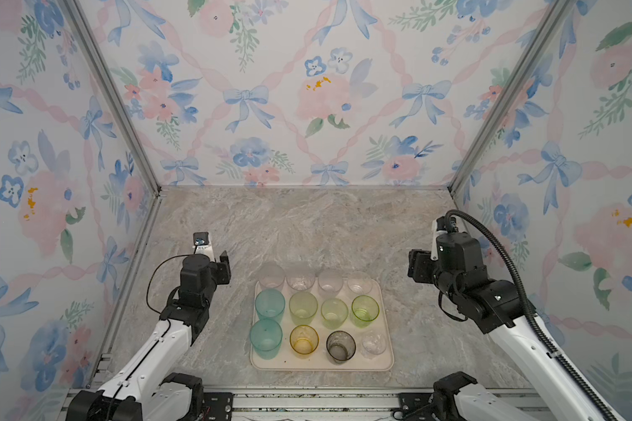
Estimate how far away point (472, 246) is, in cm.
53.4
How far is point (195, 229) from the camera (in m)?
1.13
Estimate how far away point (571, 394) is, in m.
0.41
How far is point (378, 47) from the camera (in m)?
0.89
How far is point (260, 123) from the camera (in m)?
1.07
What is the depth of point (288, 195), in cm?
122.8
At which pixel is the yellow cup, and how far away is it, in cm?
(304, 340), 85.7 cm
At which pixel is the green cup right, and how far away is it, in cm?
(365, 308), 90.6 cm
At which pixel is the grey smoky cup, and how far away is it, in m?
(341, 347), 0.845 m
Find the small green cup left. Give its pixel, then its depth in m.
(333, 312), 0.905 m
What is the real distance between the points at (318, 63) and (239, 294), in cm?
73.4
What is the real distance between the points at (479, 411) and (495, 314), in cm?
24.9
